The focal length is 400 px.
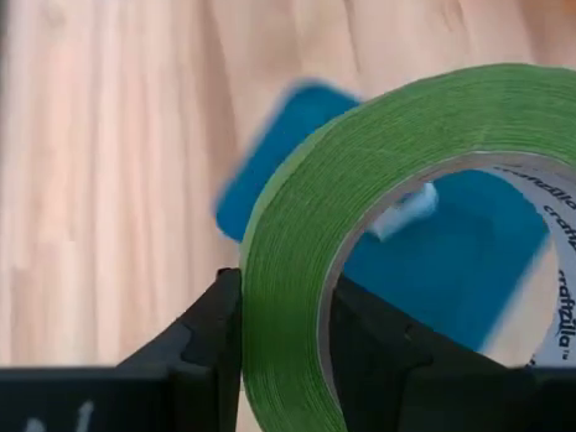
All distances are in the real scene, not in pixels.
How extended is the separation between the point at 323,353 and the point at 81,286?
321mm

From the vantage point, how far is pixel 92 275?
34.9 centimetres

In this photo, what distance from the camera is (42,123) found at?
0.398 m

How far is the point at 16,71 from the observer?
0.421m

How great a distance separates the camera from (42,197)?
1.237 ft

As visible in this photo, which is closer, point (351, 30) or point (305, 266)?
point (305, 266)

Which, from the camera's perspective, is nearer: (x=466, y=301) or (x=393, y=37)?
(x=466, y=301)

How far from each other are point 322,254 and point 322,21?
33.7cm

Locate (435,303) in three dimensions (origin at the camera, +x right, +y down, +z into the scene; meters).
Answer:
(0.106, 0.064, 0.301)

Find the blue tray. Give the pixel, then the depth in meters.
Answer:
(263,162), 0.288 meters

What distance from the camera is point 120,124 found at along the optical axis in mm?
382

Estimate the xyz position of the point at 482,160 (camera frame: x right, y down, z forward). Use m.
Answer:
(0.045, -0.013, 0.098)

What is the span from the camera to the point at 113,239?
35.4 cm

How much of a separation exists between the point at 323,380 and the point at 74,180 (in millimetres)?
361

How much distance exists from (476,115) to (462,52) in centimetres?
29.1

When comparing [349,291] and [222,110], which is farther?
[222,110]

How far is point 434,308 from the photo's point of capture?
301 millimetres

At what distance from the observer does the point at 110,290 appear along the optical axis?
0.343 meters
